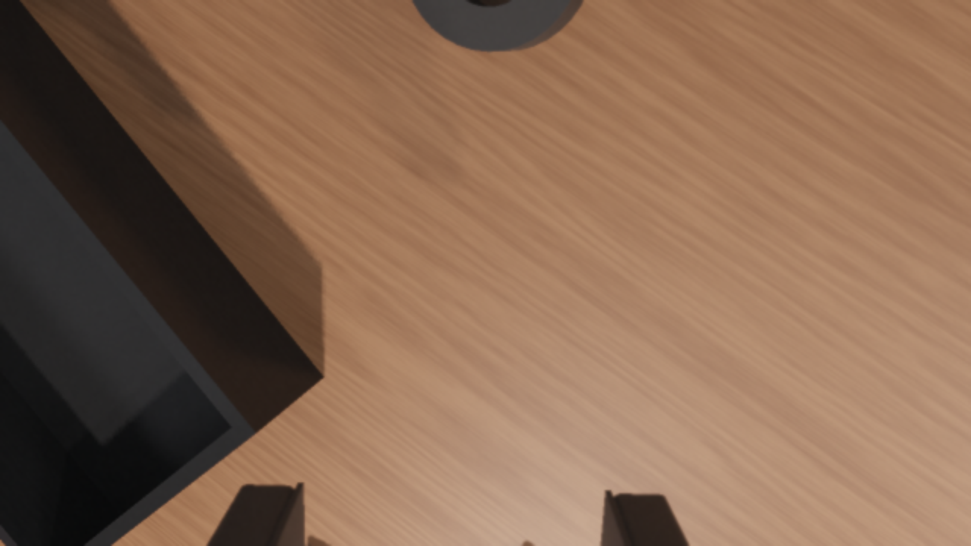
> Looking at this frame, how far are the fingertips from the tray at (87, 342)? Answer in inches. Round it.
10 inches
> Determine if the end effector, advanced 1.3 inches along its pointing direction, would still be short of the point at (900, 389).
yes
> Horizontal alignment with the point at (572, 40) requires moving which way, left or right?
right
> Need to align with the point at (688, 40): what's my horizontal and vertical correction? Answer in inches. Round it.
right by 3 inches and up by 4 inches
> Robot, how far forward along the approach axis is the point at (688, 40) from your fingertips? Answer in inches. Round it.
4 inches
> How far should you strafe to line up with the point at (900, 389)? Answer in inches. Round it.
right by 6 inches
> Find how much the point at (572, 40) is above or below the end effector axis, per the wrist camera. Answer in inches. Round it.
up by 4 inches
